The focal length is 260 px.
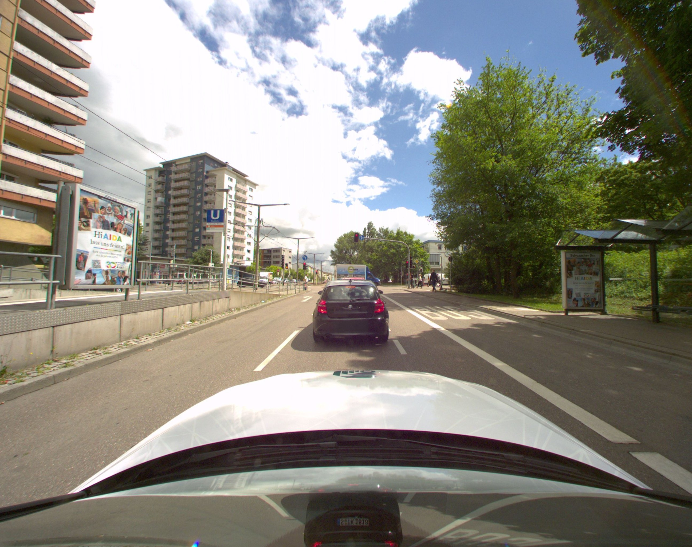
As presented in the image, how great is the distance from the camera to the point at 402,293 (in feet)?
73.5

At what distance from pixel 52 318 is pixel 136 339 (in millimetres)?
1624

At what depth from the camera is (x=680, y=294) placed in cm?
1011

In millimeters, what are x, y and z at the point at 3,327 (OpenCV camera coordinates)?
(-4848, 765, 3615)

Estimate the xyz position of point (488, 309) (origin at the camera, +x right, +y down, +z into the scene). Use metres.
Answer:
(5.55, 1.50, 10.45)

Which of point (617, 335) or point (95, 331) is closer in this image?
point (95, 331)

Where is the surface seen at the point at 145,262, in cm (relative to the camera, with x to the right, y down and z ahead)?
(-494, -22, 623)

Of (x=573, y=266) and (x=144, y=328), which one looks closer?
(x=144, y=328)

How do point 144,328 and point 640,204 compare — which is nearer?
point 144,328

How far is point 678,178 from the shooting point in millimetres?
8217

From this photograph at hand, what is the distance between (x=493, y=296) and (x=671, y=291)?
7.23 meters

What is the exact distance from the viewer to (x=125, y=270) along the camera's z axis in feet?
18.6

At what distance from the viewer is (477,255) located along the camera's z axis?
19.8 metres

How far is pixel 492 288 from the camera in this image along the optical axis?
64.9 ft

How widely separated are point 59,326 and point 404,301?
13.3m

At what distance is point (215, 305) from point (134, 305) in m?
3.41

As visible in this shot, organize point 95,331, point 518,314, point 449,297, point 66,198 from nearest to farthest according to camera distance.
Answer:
point 66,198 < point 95,331 < point 518,314 < point 449,297

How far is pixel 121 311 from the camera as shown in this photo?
5470 mm

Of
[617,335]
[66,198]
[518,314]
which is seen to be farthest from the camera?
[518,314]

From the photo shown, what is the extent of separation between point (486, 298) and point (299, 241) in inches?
1704

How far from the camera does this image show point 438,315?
9.71 m

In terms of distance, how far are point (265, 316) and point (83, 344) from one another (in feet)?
17.0

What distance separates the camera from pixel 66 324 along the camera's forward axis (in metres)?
4.44
